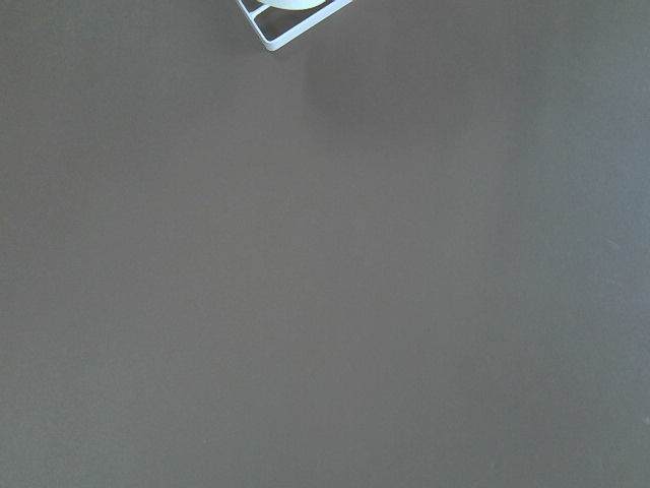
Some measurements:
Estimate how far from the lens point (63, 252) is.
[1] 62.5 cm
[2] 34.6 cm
[2] 34.6 cm
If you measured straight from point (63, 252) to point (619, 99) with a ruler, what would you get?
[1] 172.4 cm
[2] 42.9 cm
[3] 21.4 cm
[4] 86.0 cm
[2] 42.9 cm
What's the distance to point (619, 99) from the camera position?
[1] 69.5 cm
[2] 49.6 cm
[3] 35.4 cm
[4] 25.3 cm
[3] 35.4 cm
